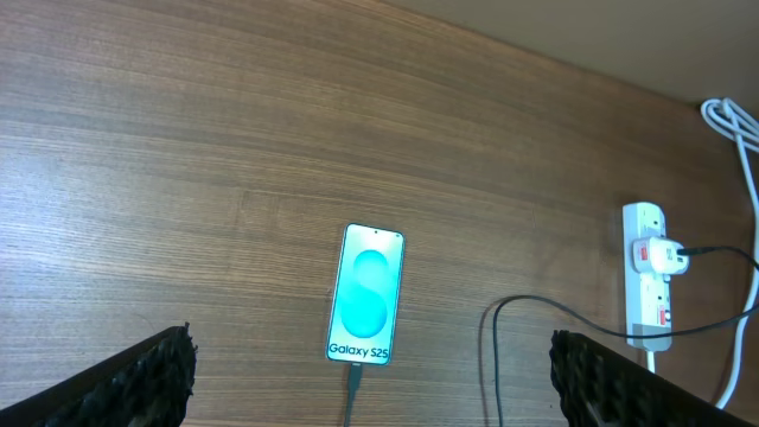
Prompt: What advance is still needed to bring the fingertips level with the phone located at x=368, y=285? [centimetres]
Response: 28 centimetres

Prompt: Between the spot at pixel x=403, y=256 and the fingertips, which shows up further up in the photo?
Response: The spot at pixel x=403, y=256

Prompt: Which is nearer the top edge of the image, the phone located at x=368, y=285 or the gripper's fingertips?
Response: The phone located at x=368, y=285

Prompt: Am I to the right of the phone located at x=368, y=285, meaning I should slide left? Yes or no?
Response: Yes

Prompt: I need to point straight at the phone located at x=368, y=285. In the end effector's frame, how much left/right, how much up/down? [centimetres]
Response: Left 1 centimetre, down 18 centimetres

